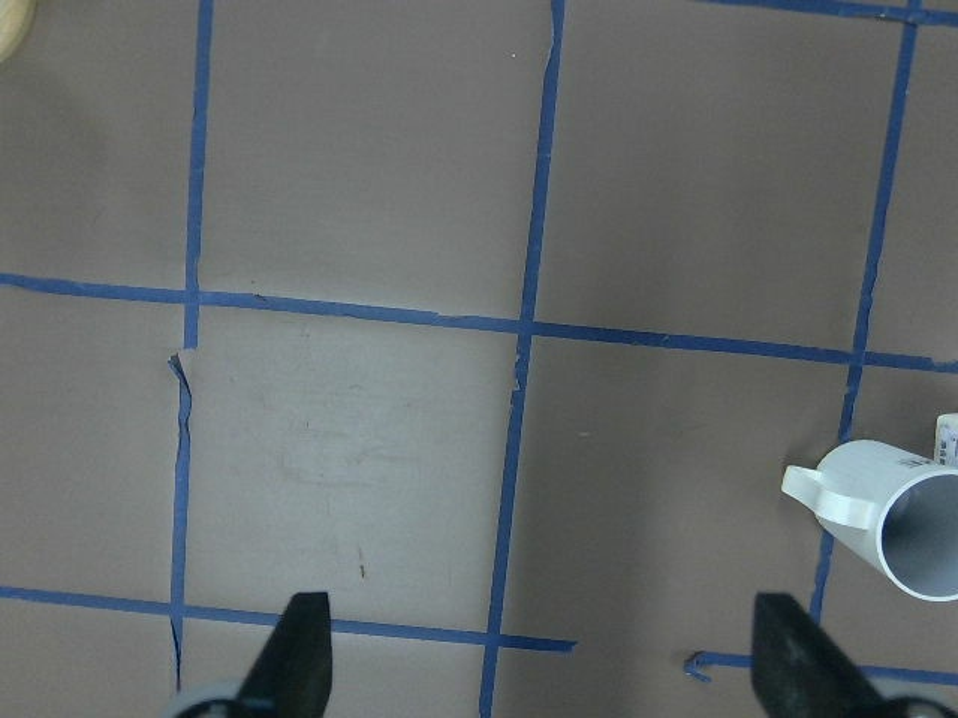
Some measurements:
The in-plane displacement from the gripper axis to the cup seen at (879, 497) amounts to 22.9 centimetres right and 5.3 centimetres down.
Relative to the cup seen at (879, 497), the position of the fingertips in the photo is lower.
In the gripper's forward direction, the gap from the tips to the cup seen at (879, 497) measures 25.7 centimetres.
